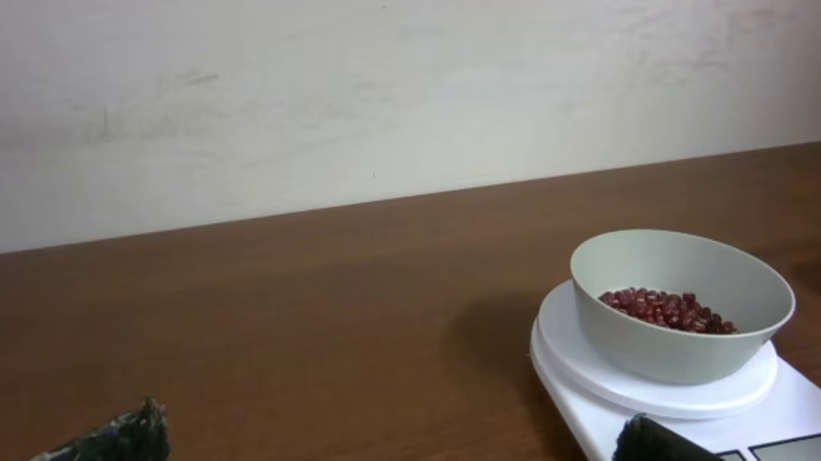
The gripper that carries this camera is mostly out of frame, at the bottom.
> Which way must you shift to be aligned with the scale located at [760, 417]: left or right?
Right.
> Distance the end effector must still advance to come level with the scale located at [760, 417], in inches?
5.4 inches.
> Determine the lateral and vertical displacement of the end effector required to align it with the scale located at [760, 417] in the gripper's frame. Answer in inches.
Right: 8.1 inches / down: 4.9 inches.
